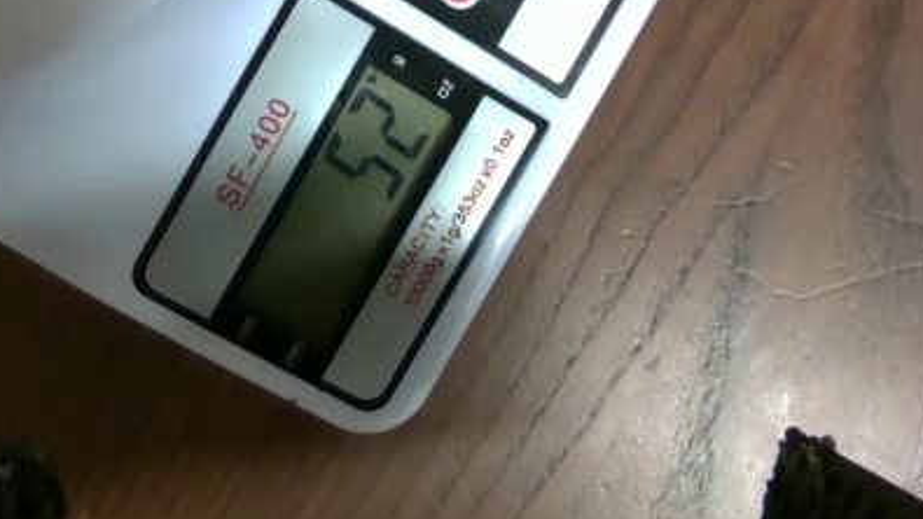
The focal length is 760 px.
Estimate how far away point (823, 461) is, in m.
0.088
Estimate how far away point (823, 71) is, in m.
0.166
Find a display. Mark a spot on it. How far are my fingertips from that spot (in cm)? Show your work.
Where the fingertips would meet: pixel (411, 490), depth ≈ 9.5 cm
Display: pixel (302, 298), depth ≈ 14.9 cm
Ahead = object depth - fingertip depth = 14.9 - 9.5 = 5.4 cm
Right of the fingertips ≈ -2.2 cm
Down from the fingertips ≈ -1.9 cm
Straight-line distance = √(ahead² + right² + down²) = √(5.4² + (-2.2)² + (-1.9)²) = 6.1 cm
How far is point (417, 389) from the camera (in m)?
0.153
